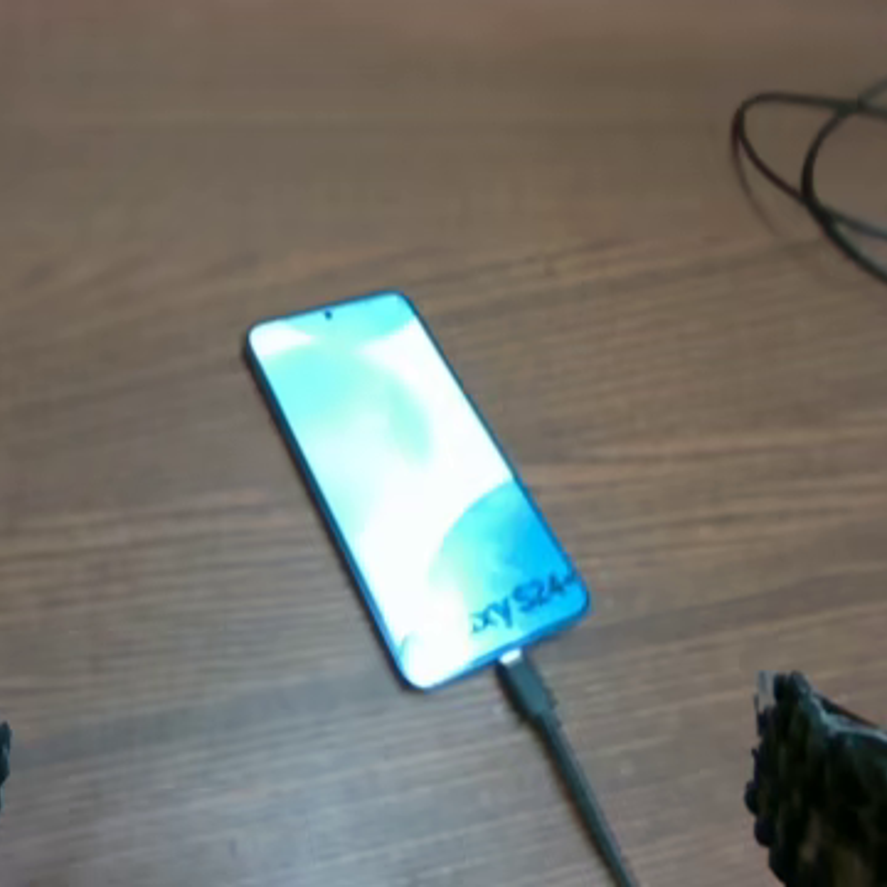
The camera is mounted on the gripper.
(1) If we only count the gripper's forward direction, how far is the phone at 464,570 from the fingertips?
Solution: The phone at 464,570 is 6.4 inches ahead.
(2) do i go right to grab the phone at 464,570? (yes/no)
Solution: Yes.
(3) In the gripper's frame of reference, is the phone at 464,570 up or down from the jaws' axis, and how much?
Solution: Go 3.6 inches down.
